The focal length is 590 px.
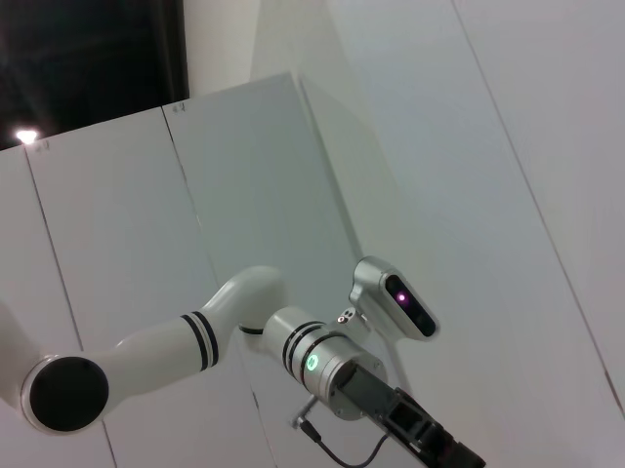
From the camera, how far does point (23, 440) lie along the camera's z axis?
52.34 inches

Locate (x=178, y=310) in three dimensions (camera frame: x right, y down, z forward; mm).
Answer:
(-342, 179, 1437)

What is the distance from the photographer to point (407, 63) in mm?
970

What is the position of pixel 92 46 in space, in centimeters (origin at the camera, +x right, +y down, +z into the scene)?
(-135.8, -114.3, 357.5)

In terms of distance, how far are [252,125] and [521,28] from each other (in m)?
0.94

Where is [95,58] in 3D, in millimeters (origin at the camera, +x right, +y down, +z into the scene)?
(-1374, -1100, 3663)

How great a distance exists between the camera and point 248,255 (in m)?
1.48

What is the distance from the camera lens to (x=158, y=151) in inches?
58.78

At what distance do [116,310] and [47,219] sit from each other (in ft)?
0.90

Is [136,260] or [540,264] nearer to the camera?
[540,264]

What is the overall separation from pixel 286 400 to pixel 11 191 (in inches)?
32.69

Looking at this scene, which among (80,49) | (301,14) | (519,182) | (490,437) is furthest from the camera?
(80,49)

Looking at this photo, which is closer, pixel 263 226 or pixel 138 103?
pixel 263 226

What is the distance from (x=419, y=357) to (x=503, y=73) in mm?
724

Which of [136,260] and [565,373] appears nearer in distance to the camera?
[565,373]

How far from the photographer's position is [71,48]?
3.51m

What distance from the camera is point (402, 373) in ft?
4.66

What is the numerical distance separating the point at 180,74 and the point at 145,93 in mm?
428

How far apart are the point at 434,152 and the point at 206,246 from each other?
0.70 m

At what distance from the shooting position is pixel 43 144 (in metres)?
1.46

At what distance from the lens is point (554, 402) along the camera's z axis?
851 mm

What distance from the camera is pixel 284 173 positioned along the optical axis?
1.53m

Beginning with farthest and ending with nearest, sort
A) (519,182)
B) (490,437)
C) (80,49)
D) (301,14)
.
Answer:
(80,49) > (301,14) > (490,437) > (519,182)
